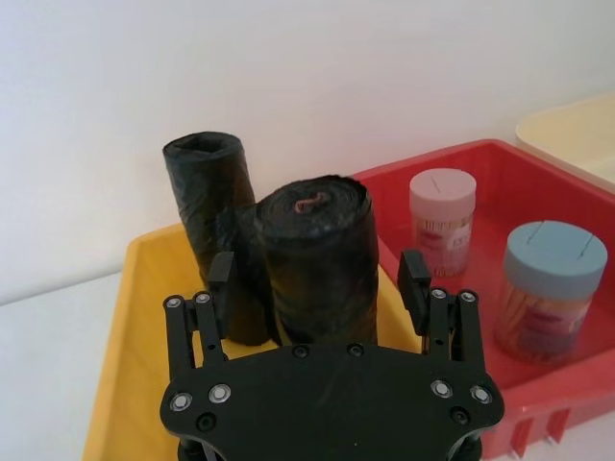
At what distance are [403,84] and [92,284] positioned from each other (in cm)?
40.4

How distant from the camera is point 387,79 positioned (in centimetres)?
39.6

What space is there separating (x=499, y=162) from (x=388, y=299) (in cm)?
22.4

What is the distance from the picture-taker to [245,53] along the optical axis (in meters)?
0.347

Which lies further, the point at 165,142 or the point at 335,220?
the point at 165,142

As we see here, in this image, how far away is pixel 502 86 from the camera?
1.430ft

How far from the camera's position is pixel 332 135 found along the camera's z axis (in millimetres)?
414

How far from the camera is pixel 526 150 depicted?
35.7 centimetres

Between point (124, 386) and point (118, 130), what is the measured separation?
0.787ft

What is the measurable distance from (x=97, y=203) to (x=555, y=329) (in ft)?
1.355

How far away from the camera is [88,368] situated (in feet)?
1.051

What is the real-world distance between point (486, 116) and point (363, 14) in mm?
200

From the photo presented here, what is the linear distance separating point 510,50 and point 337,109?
0.205 metres

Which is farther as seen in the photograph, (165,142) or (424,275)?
(165,142)

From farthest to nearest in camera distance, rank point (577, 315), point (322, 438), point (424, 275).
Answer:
1. point (577, 315)
2. point (424, 275)
3. point (322, 438)

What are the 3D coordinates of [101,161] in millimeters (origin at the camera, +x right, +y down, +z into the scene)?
(-201, -71, 367)

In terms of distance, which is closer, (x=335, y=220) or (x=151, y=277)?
(x=335, y=220)

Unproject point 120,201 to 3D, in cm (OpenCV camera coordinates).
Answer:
(-19.6, -3.5, 39.3)

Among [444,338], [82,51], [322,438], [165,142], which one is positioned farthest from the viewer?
[165,142]

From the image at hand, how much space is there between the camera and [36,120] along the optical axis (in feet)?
1.093

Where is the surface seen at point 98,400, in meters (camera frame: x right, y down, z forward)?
(-0.115, 0.091, 0.206)

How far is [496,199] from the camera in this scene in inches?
15.39

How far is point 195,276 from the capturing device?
14.89 inches
